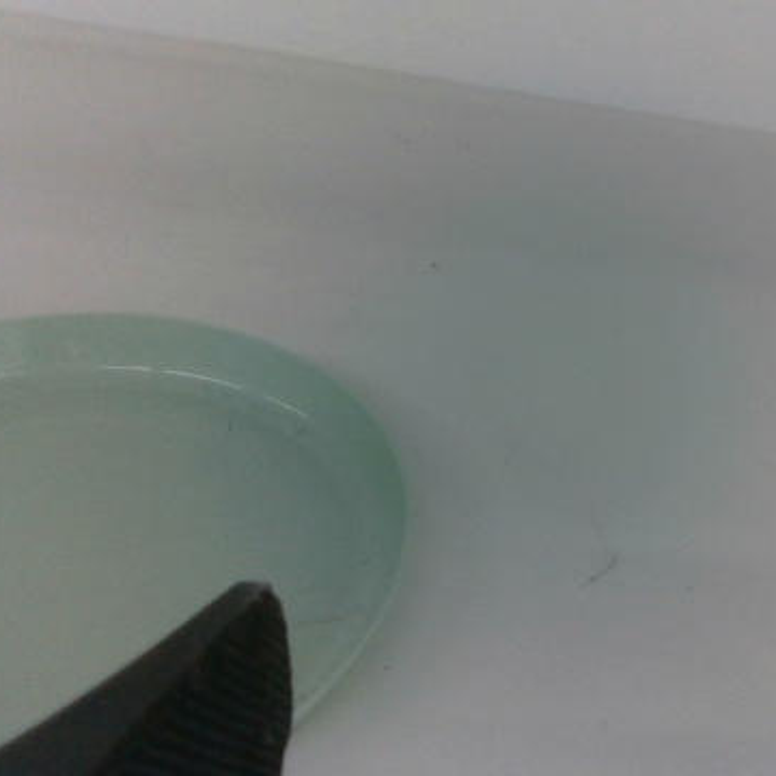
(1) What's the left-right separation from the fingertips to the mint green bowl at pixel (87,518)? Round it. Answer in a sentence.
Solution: The sideways correction needed to align the end effector with the mint green bowl at pixel (87,518) is 14 centimeters to the left.
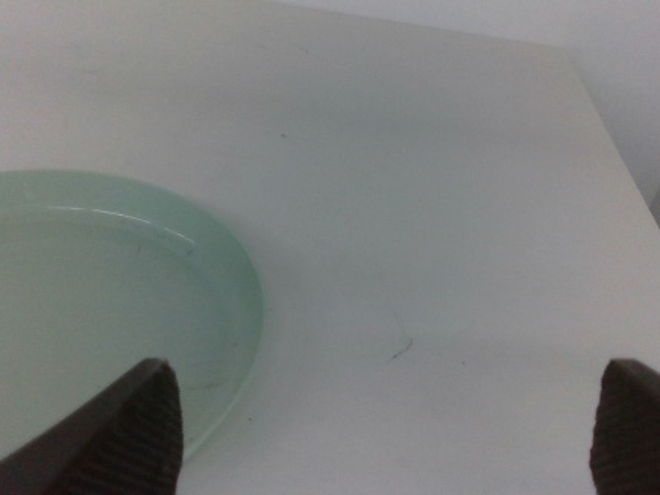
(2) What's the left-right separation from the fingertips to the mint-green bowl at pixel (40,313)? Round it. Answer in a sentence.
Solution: The sideways correction needed to align the end effector with the mint-green bowl at pixel (40,313) is 14 centimeters to the left.
